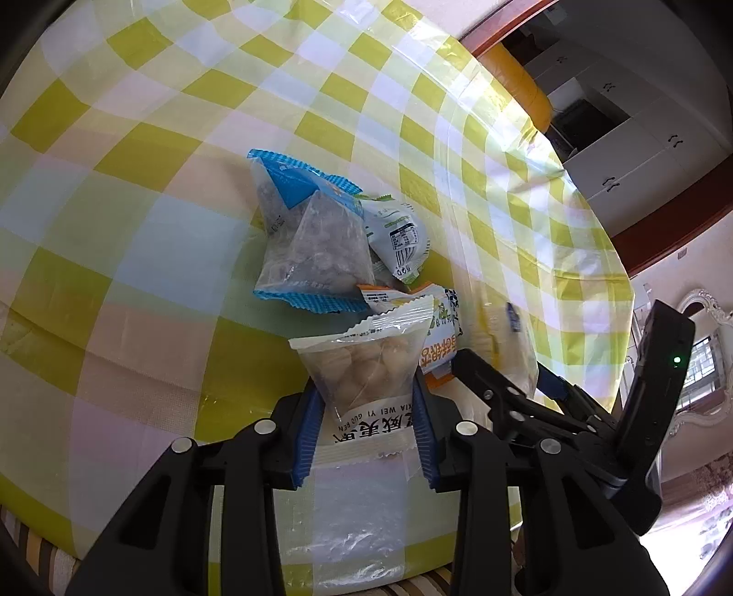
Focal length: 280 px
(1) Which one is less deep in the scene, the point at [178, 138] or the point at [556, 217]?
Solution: The point at [178, 138].
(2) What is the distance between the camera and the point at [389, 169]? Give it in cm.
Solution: 26.0 centimeters.
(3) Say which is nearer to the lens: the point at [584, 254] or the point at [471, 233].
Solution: The point at [471, 233].
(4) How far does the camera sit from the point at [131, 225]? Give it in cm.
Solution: 10.0 centimeters.
